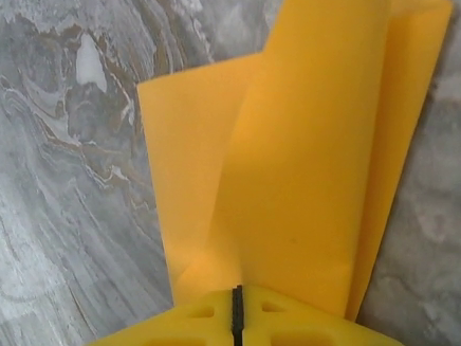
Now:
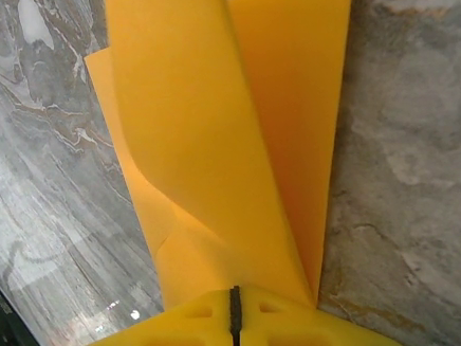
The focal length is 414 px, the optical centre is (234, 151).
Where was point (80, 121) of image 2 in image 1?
[117, 159]
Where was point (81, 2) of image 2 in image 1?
[145, 56]
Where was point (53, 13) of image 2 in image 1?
[113, 61]
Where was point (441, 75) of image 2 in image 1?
out of view
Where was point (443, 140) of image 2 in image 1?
out of view
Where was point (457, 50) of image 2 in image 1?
out of view
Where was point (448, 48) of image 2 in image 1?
out of view
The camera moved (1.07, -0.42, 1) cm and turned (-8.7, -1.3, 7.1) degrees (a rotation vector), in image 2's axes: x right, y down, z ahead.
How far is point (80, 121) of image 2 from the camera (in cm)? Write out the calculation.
In image 1: (117, 159)
Lens distortion: small
Corrected for the turn = (117, 159) rotated by (8.7, 1.3, -7.1) degrees = (124, 110)
Parallax in x = 124 - 80 = 44 px
Pixels from centre = 124 - 234 = -110 px
Depth = (focal length * move right - pixels from centre * move ahead) / parallax = (414 * 1.07 - (-110) * 1) / 44 = (442.98 - (-110)) / 44 = 552.98 / 44 = 12.6 cm
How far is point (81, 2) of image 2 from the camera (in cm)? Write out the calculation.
In image 1: (145, 56)
Lens distortion: small
Corrected for the turn = (145, 56) rotated by (8.7, 1.3, -7.1) degrees = (135, 0)
Parallax in x = 135 - 81 = 54 px
Pixels from centre = 135 - 234 = -99 px
Depth = (focal length * move right - pixels from centre * move ahead) / parallax = (414 * 1.07 - (-99) * 1) / 54 = (442.98 - (-99)) / 54 = 541.98 / 54 = 10.0 cm
